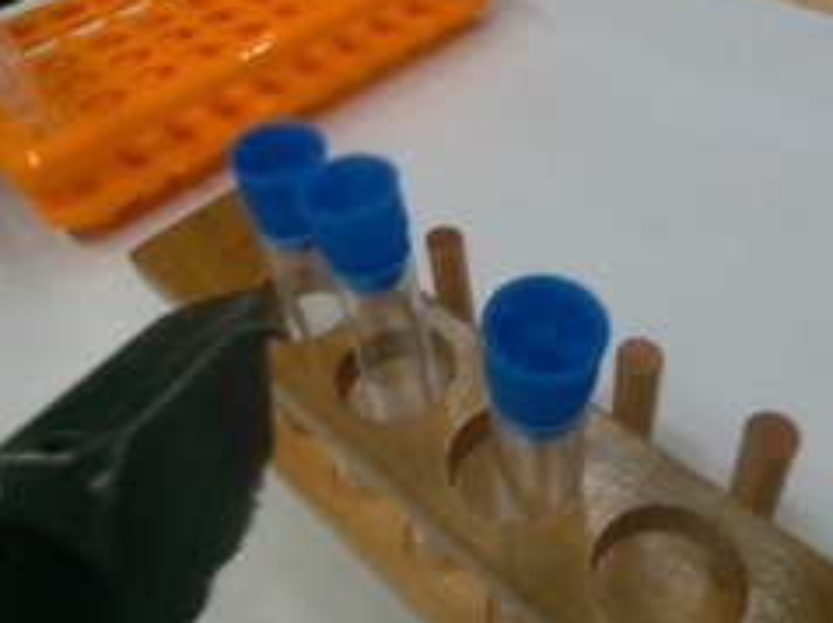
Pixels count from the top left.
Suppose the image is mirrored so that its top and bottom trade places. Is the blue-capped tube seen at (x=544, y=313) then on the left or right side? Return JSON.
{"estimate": "right"}
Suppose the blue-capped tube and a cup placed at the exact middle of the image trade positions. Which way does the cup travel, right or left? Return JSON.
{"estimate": "right"}
